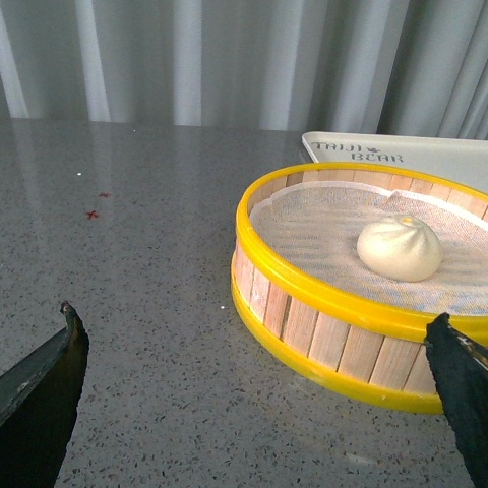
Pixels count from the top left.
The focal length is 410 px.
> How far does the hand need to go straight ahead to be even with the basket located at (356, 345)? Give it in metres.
0.083 m
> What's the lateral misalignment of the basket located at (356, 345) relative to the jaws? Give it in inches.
2.6 in to the right
